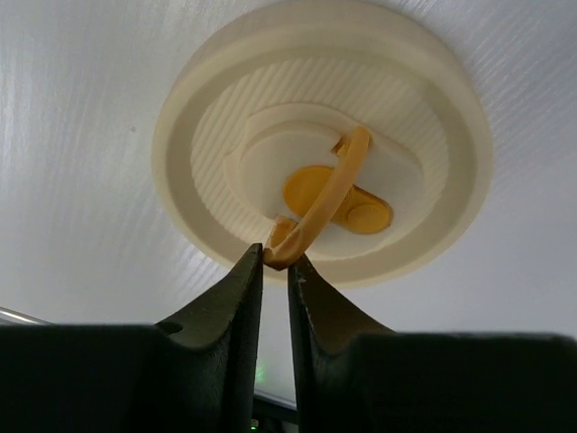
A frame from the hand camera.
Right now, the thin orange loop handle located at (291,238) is 0.023 m from the gripper tips.
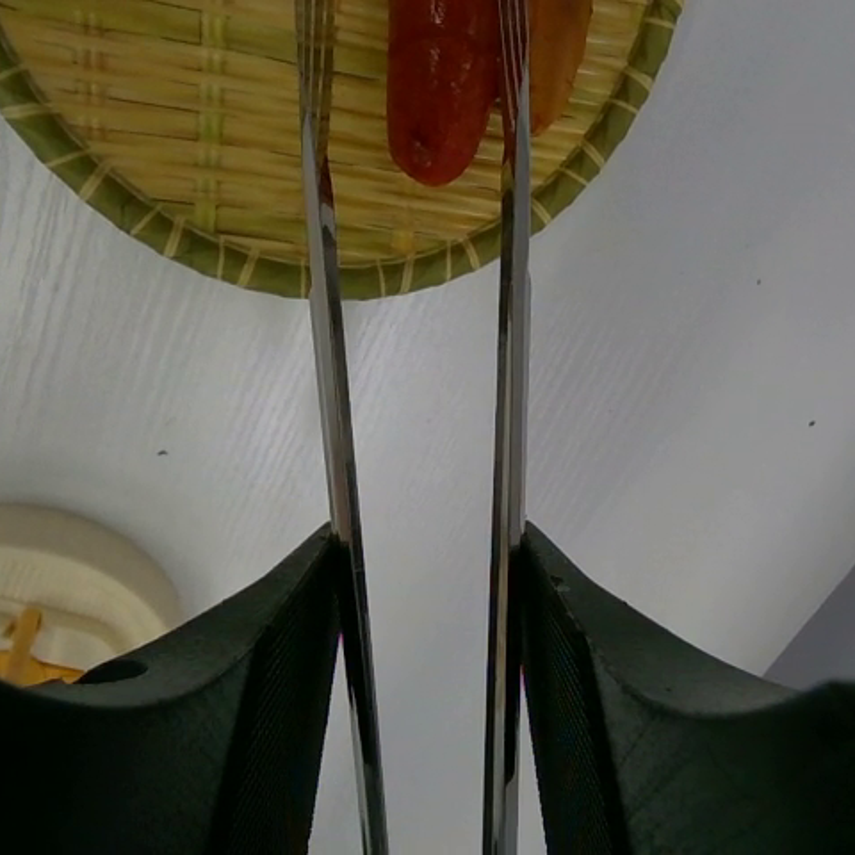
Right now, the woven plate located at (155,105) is 0.123 m from the gripper tips.
